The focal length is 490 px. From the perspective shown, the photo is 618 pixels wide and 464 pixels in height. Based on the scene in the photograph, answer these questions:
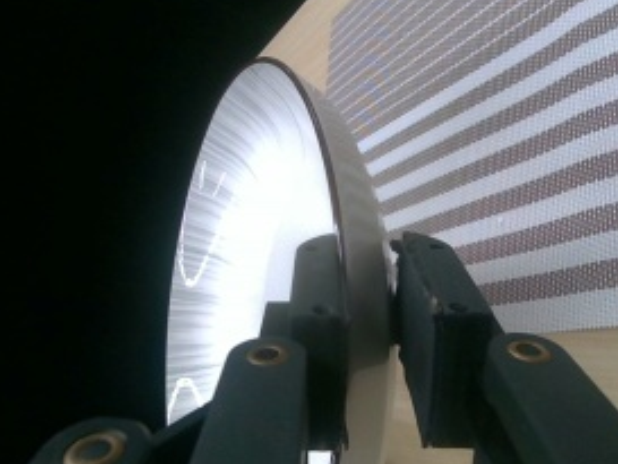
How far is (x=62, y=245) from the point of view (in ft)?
3.975

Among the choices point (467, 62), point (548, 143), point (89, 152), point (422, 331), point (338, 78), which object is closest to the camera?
point (422, 331)

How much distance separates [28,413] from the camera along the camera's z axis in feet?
3.583

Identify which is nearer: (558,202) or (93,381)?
(558,202)

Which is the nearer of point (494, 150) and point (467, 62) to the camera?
point (494, 150)

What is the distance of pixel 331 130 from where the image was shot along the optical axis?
111 mm

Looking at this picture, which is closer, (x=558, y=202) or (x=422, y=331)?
(x=422, y=331)

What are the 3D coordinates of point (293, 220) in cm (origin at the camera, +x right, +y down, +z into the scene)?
(-0.6, -0.5, 20.3)

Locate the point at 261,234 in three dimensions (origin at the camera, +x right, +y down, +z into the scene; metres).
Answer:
(-0.021, 0.001, 0.217)

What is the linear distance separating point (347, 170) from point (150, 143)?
4.511 feet

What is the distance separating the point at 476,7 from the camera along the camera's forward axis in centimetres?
29.0

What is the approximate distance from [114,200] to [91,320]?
31.4 cm

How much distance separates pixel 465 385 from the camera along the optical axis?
0.074 metres

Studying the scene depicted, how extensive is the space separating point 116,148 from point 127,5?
0.399m

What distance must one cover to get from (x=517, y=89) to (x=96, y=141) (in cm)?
125.8

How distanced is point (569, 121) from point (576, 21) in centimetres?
5.1

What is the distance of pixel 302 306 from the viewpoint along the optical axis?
0.259ft

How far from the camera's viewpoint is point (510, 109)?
9.91 inches

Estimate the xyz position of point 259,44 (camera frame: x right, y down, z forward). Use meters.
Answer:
(-0.151, -0.574, 1.512)

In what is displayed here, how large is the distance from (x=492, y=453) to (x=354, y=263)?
3.8 cm

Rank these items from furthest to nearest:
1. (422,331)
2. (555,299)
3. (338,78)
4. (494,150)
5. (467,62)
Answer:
(338,78)
(467,62)
(494,150)
(555,299)
(422,331)

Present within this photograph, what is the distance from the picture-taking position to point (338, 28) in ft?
1.456

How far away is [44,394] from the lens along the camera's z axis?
111.4 cm
